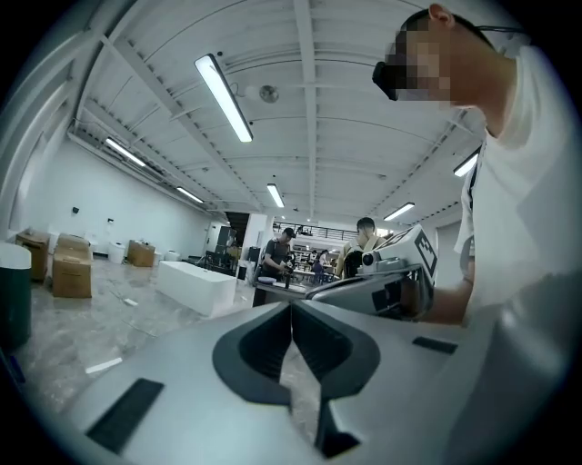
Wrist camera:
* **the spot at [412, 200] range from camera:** 260 cm
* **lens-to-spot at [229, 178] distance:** 307 cm
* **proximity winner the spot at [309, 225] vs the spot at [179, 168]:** The spot at [179, 168]
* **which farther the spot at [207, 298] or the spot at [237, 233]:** The spot at [237, 233]
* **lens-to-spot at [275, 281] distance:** 180 cm
